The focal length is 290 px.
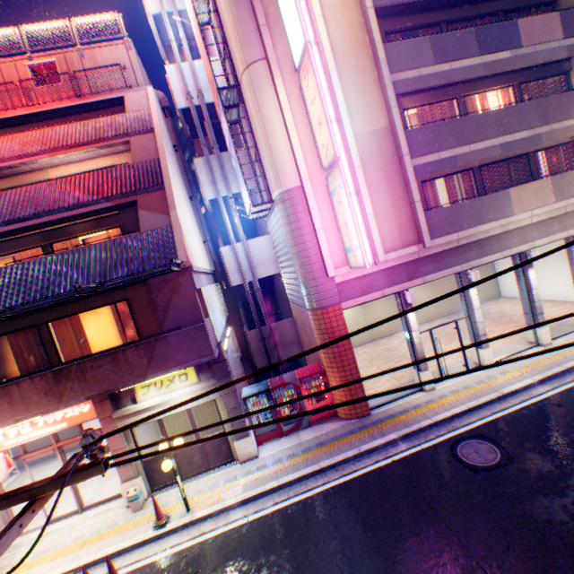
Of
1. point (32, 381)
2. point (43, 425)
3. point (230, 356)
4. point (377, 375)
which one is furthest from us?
point (230, 356)

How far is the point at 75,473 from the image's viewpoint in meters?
2.21

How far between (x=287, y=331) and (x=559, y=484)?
36.5 feet

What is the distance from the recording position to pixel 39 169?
12898 mm

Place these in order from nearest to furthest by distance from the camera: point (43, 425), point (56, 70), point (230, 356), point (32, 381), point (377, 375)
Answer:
point (377, 375) → point (32, 381) → point (43, 425) → point (230, 356) → point (56, 70)

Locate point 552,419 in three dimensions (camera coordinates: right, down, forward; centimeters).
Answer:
(799, 398, 862)

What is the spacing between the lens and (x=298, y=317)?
46.3ft

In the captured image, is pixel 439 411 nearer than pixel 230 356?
Yes

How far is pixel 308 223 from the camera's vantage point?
412 inches

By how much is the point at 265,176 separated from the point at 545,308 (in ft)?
56.4

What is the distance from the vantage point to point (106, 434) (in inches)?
89.1

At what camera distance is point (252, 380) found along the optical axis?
16.8m

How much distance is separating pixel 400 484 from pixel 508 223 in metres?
10.7

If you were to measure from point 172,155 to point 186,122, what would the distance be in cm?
423

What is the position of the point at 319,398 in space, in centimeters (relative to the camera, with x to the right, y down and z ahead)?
(132, 449, 1154)

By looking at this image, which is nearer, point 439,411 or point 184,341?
point 184,341

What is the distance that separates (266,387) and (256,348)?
4330mm

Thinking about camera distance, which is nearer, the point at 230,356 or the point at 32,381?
the point at 32,381

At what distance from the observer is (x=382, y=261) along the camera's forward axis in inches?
425

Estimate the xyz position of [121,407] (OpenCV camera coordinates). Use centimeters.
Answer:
(-569, 415, 988)

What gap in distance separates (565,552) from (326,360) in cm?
717

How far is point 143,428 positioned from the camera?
456 inches

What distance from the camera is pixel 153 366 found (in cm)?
896
